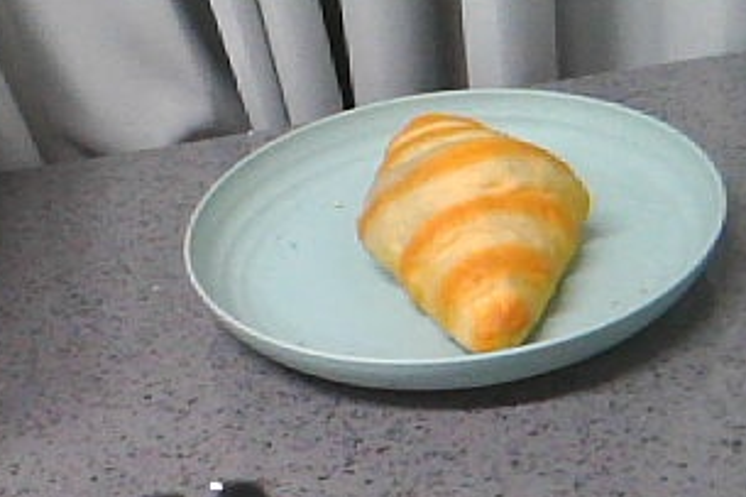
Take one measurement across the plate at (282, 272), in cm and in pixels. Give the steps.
Real size ≈ 19.3 cm
Opposite edges: (187, 256), (721, 223)
Apparent size = sqrt((721 - 187)^2 + (256 - 223)^2) = 535 px
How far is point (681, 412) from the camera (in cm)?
37.3
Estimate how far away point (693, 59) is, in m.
0.58
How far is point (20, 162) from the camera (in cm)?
63.7
